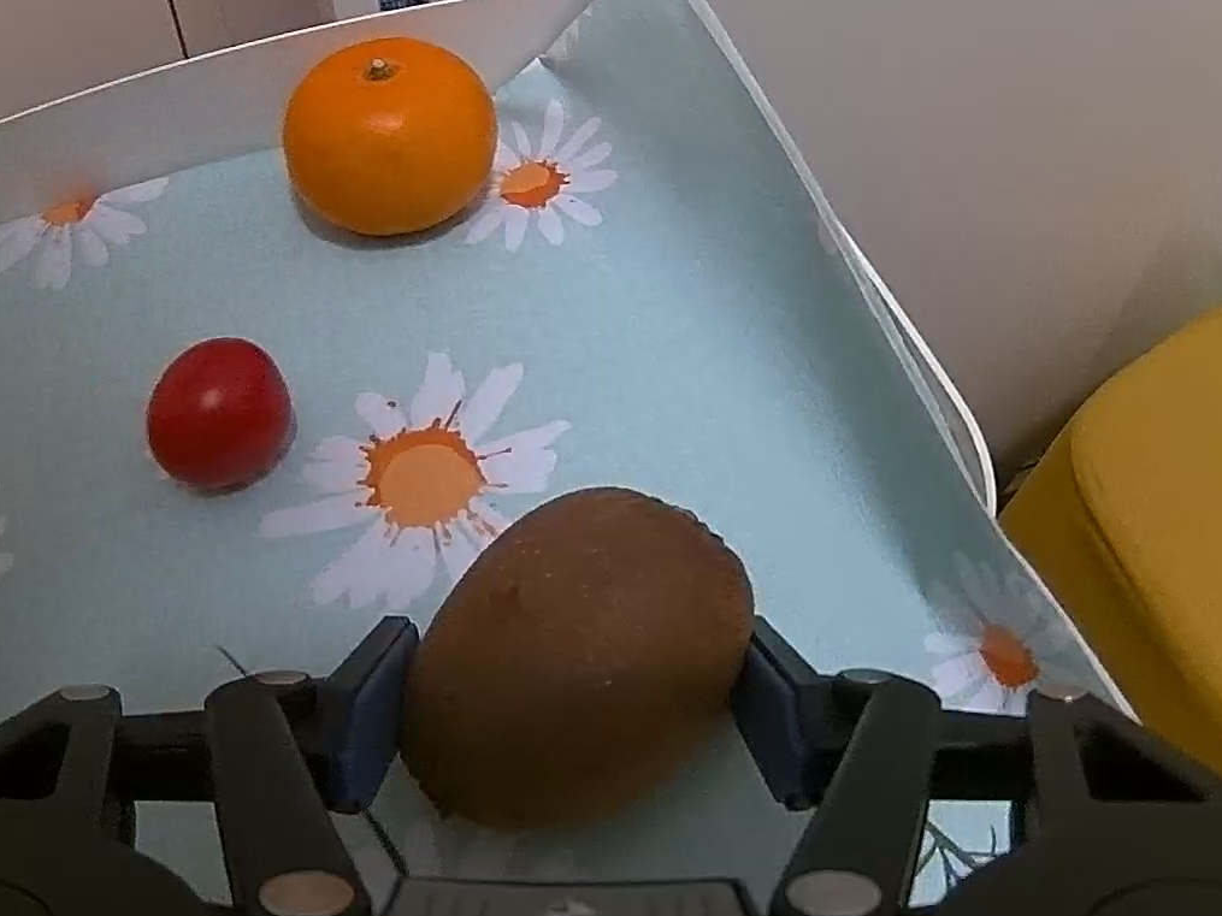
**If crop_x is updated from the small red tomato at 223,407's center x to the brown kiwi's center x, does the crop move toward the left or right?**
right

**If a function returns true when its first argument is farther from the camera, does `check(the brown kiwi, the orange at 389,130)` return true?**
no

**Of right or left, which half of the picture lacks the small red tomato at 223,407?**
right

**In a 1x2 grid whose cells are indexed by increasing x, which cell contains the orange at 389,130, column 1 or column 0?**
column 0

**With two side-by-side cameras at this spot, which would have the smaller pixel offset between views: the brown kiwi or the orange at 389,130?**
the orange

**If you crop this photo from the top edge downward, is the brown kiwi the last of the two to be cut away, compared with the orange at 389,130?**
yes

